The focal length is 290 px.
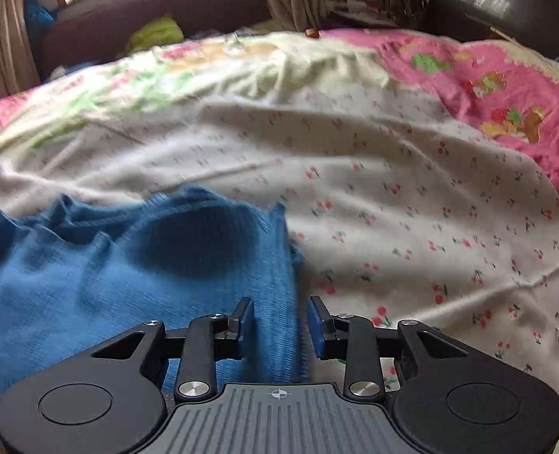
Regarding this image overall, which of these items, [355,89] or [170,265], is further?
[355,89]

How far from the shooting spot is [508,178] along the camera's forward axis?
0.245 m

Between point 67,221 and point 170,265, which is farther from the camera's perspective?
point 67,221

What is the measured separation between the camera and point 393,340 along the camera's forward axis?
81mm

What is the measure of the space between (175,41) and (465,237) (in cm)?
169.1

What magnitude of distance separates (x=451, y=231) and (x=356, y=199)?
0.092 metres

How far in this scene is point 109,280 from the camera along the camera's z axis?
0.174m

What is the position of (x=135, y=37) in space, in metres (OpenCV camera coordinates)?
(-0.864, -1.144, 1.317)

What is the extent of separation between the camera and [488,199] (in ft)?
0.815

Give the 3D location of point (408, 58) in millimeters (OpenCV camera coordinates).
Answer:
(289, -383, 533)

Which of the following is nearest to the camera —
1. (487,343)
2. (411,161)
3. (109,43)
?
(487,343)

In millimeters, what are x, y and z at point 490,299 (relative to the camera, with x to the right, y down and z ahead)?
(150, 51, 163)

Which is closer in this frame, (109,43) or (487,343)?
(487,343)

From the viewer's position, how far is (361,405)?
51 mm

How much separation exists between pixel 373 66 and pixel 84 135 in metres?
0.513

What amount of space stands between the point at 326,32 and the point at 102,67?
0.747m

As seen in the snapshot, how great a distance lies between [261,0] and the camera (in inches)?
54.65

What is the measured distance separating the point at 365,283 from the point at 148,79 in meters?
0.594

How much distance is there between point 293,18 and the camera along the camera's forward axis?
135.2 cm

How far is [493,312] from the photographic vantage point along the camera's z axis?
0.159 meters

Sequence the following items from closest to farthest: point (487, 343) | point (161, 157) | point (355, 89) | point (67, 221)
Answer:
1. point (487, 343)
2. point (67, 221)
3. point (161, 157)
4. point (355, 89)

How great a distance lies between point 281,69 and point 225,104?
149 millimetres

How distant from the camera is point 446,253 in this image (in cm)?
19.2
